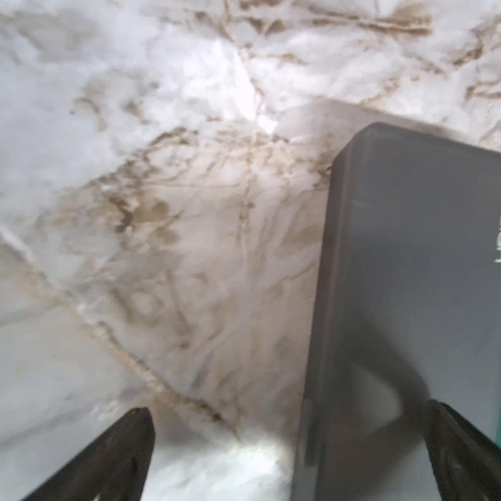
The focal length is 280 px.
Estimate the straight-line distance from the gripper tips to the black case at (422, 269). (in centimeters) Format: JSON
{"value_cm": 6.5}

